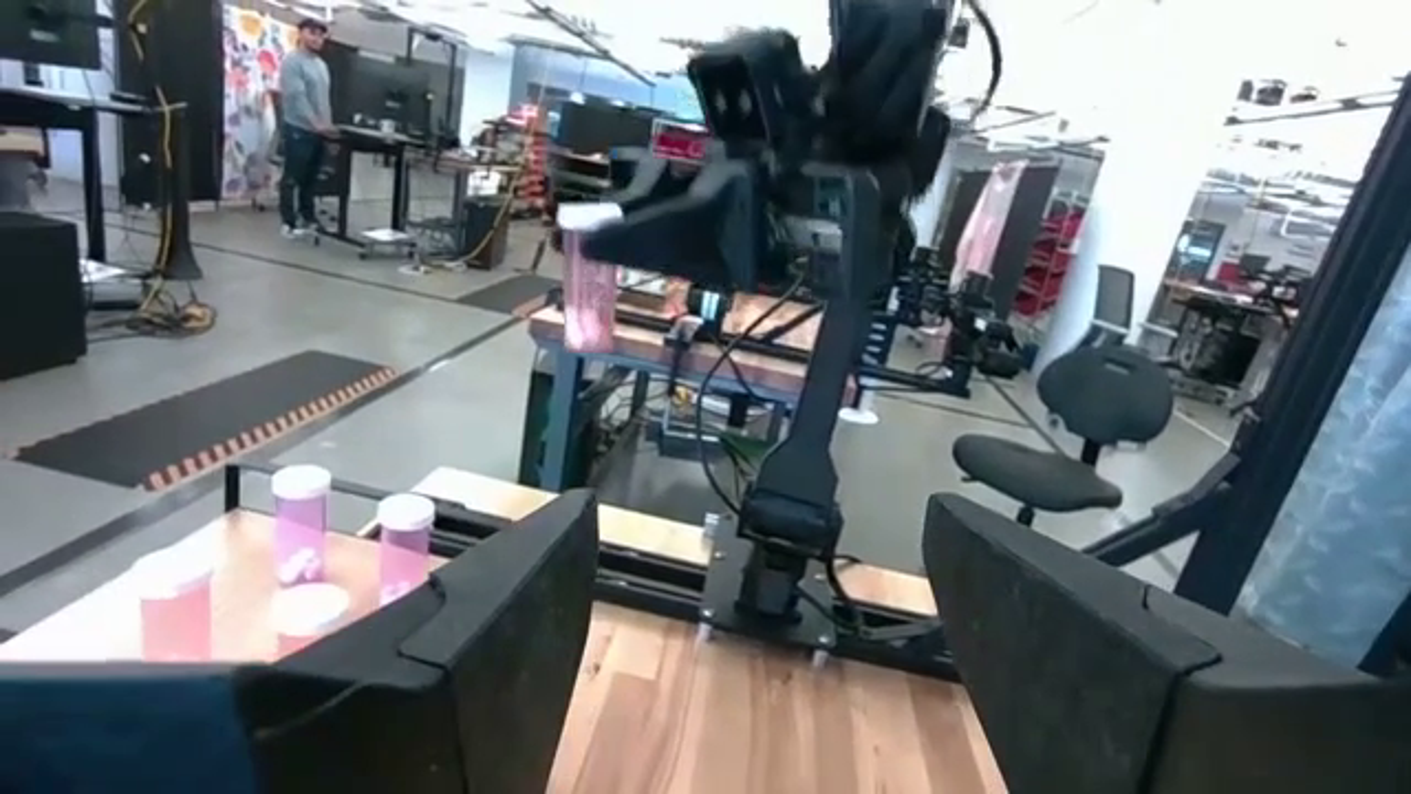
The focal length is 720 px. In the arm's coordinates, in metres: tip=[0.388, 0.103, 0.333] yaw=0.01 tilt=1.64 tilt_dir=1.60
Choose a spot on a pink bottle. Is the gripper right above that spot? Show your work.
Pink bottle: at (404, 510)
Where the gripper would land: below the picture
Offset right in the picture ≈ -0.146 m
Offset up in the picture ≈ 0.230 m
Picture right, in the arm's axes = (cos(yaw), sin(yaw)) = (cos(0.01), sin(0.01)) = (1.000, 0.010)
Picture up, in the arm's axes = (-sin(yaw), cos(yaw)) = (-0.010, 1.000)
Move = offset right × picture right + offset up × picture up = -0.146 × (1.000, 0.010) + 0.230 × (-0.010, 1.000) = (-0.148, 0.229) m
New position = tip + move = (0.388, 0.103) + (-0.148, 0.229) = (0.240, 0.332) m
Distance to move = √((-0.148)² + 0.229²) = 0.273 m
Lined up (within 0.02 m)? 0.273 ≥ 0.02, so no
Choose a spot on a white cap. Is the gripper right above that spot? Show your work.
White cap: at (300, 481)
Where the gripper would land: below the picture
Offset right in the picture ≈ -0.207 m
Offset up in the picture ≈ 0.245 m
Picture right, in the arm's axes = (cos(yaw), sin(yaw)) = (cos(0.01), sin(0.01)) = (1.000, 0.010)
Picture up, in the arm's axes = (-sin(yaw), cos(yaw)) = (-0.010, 1.000)
Move = offset right × picture right + offset up × picture up = -0.207 × (1.000, 0.010) + 0.245 × (-0.010, 1.000) = (-0.209, 0.243) m
New position = tip + move = (0.388, 0.103) + (-0.209, 0.243) = (0.179, 0.346) m
Distance to move = √((-0.209)² + 0.243²) = 0.321 m
Lined up (within 0.02 m)? 0.321 ≥ 0.02, so no
